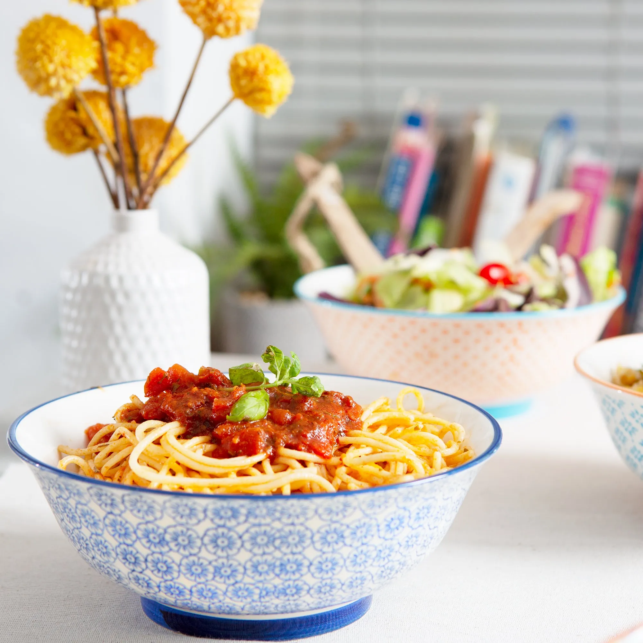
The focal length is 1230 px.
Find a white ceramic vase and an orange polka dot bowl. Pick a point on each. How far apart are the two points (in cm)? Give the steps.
White ceramic vase: pixel (132, 305), depth ≈ 77.8 cm
Orange polka dot bowl: pixel (454, 342), depth ≈ 82.6 cm
Offset across the image ≈ 21.1 cm
Depth offset = 82.6 - 77.8 = 4.8 cm
Distance = √(offset across the image² + depth offset²) = √(21.1² + 4.8²) = 21.6 cm
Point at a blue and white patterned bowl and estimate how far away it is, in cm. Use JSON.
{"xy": [247, 533], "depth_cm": 51.3}
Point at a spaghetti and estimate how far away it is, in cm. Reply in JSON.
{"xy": [279, 471], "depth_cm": 58.3}
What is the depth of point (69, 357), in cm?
79.4
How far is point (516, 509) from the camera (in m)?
0.709
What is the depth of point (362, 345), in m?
0.861
